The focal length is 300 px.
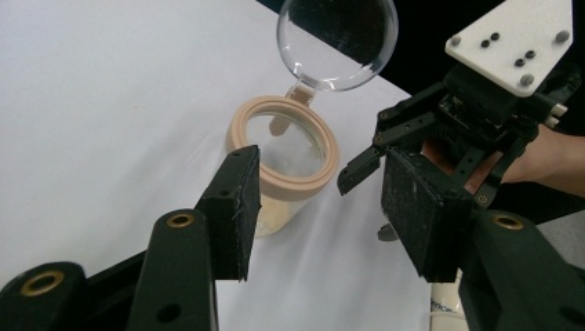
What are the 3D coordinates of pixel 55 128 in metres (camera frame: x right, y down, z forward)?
(-0.191, -0.030, 0.240)

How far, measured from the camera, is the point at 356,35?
0.20m

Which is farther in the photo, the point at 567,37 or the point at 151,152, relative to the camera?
the point at 151,152

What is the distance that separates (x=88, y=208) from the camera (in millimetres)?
219

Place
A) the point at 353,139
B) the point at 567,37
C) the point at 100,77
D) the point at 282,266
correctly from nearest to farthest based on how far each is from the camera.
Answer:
the point at 567,37, the point at 282,266, the point at 100,77, the point at 353,139

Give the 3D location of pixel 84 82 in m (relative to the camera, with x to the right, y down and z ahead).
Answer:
(-0.190, -0.077, 0.272)

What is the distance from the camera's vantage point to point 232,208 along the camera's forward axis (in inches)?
2.90

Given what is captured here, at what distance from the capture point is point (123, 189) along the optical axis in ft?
0.77

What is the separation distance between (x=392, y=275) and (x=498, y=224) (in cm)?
25.1

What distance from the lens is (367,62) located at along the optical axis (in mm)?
211

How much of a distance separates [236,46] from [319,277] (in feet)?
0.96

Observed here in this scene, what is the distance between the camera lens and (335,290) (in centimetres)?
26.1

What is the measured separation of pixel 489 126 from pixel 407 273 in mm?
171

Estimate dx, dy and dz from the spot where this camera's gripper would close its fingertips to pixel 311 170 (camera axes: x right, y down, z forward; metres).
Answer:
(0.004, 0.001, 0.107)

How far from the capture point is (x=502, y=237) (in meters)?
0.06

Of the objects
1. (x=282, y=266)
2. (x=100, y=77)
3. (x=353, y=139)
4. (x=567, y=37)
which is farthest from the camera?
(x=353, y=139)

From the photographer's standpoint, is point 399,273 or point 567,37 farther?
point 399,273

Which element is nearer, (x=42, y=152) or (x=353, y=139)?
(x=42, y=152)

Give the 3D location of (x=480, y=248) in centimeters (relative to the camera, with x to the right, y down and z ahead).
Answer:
(4.1, 1.8, 6.5)

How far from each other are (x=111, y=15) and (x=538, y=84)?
38.9 cm

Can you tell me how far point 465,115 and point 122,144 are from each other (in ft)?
0.89

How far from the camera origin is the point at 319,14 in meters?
0.20

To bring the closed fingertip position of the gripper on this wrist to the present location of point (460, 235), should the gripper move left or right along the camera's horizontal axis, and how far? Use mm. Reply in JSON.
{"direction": "right", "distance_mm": 31}

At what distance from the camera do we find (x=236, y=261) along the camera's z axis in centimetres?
7.8

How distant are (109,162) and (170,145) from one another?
0.05 metres

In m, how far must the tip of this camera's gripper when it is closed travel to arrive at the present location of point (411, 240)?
0.04

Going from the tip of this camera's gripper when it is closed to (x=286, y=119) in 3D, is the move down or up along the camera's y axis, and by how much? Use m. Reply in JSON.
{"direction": "up", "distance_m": 0.038}
